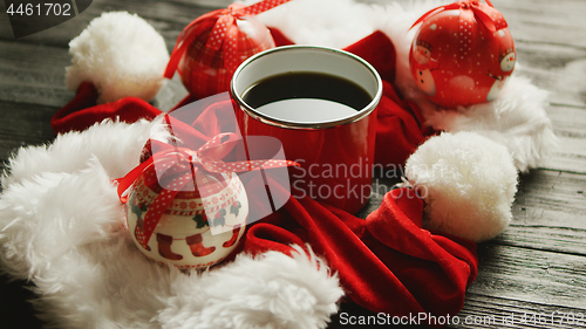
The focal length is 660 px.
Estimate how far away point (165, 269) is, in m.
0.337
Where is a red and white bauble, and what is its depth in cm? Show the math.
Position in the image: (191, 221)
Endpoints: (129, 228), (247, 214)
Span in pixels = √((247 − 129)² + (228 − 214)²) = 119 px
Actual span ≈ 5.9 cm
Depth = focal length × actual span ÷ span in pixels = 660 × 5.9 ÷ 119 = 32.7 cm
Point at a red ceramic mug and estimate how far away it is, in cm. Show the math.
Position in the image: (313, 118)
Endpoints: (268, 49), (367, 200)
Span in pixels = √((367 − 268)² + (200 − 49)²) = 181 px
Actual span ≈ 10.4 cm
Depth = focal length × actual span ÷ span in pixels = 660 × 10.4 ÷ 181 = 37.9 cm
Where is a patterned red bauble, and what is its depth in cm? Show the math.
Position in the image: (216, 62)
Endpoints: (183, 83), (264, 26)
Span in pixels = √((264 − 183)² + (83 − 26)²) = 99 px
Actual span ≈ 6.6 cm
Depth = focal length × actual span ÷ span in pixels = 660 × 6.6 ÷ 99 = 44.0 cm
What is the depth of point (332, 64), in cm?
40.3
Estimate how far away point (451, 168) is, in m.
0.377
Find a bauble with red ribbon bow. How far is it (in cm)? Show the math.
Position in the image: (189, 201)
Endpoints: (135, 241), (278, 159)
Span in pixels = √((278 − 135)² + (241 − 159)²) = 165 px
Actual span ≈ 8.1 cm
Depth = focal length × actual span ÷ span in pixels = 660 × 8.1 ÷ 165 = 32.4 cm
